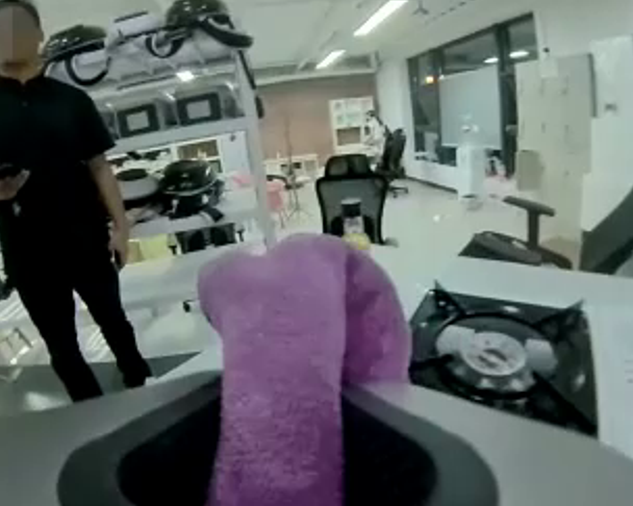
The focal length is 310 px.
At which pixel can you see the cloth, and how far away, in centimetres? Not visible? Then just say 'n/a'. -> (282, 400), 7.9 cm
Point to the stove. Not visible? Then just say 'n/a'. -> (502, 357)
